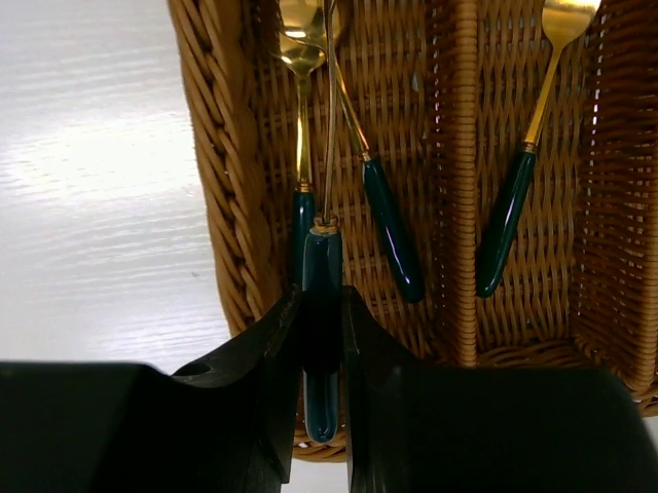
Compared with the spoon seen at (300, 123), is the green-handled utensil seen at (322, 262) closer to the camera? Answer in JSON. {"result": true}
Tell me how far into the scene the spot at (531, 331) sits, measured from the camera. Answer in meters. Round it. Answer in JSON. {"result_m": 0.24}
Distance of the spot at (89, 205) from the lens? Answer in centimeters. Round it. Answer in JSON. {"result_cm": 21}
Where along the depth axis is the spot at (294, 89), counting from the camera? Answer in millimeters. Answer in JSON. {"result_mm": 196}
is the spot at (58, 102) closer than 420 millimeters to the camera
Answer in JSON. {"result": true}
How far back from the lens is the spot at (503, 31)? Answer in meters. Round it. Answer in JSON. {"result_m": 0.20}
